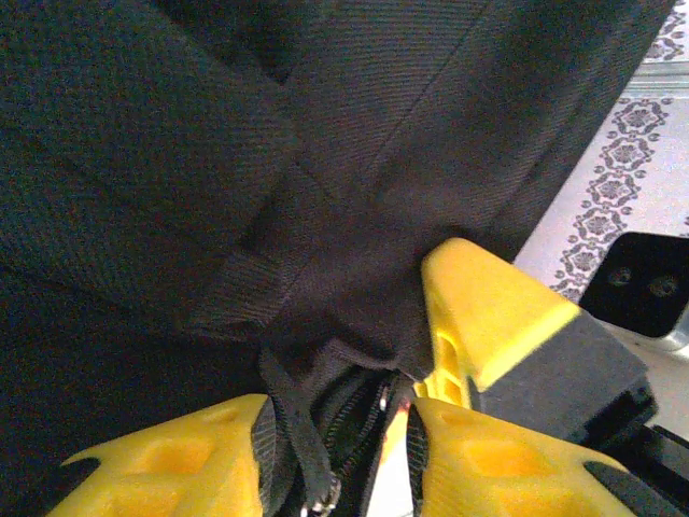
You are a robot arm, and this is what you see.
Tell me how far into the scene the student bag located at (162, 162) sits, measured from the camera. Measure in centimeters. -> 6.3
Tell me how far into the scene the spot at pixel (308, 262) sits, measured from the camera. Measure in centimeters. -> 10.5
Tell me how far into the scene the spot at pixel (529, 185) sits, measured from the camera. Measure in centimeters. -> 12.3
Tell me how far into the scene the spot at pixel (582, 471) sits, measured from the camera. Measure in centimeters. -> 6.1
Tell me how far into the scene the spot at pixel (544, 238) sits, measured from the camera. Measure in centimeters. -> 68.6
